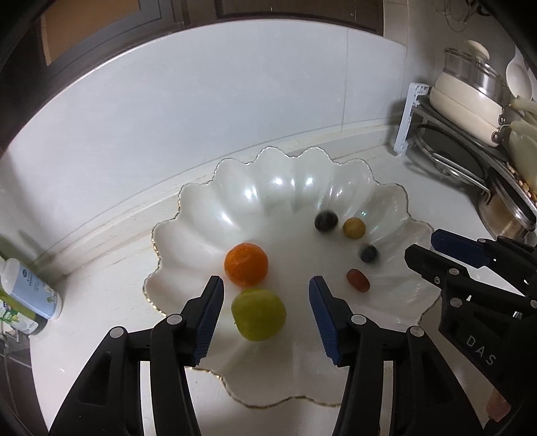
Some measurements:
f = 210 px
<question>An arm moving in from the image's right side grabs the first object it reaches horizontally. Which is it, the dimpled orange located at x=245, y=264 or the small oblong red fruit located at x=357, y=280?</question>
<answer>the small oblong red fruit</answer>
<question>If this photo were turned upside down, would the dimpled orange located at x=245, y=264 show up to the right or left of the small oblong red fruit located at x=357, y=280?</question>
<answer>right</answer>
